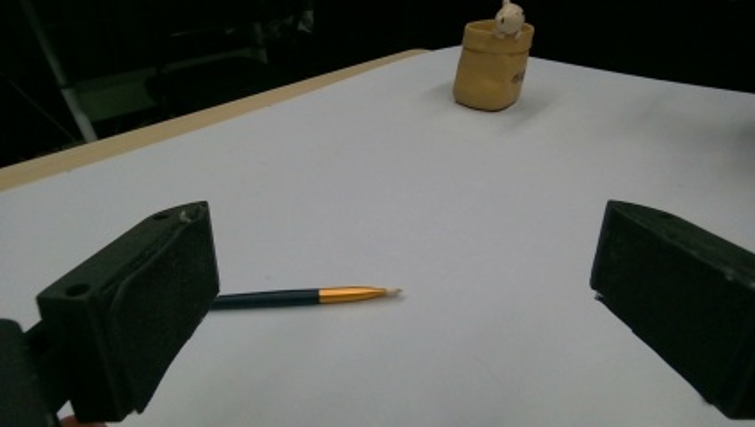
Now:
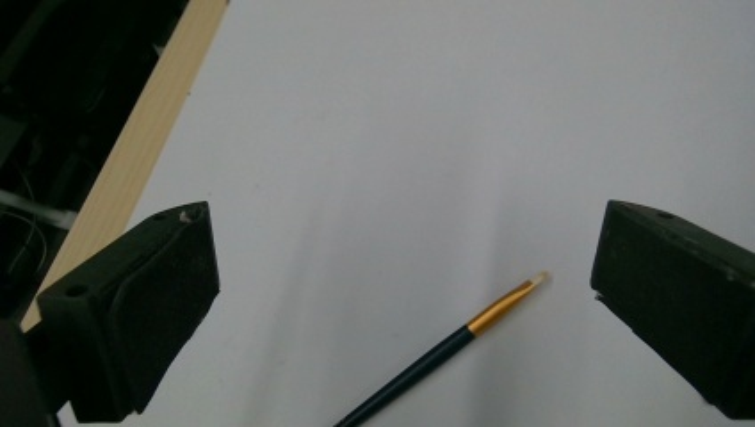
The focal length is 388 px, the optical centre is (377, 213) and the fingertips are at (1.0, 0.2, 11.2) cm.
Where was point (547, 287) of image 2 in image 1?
[398, 300]
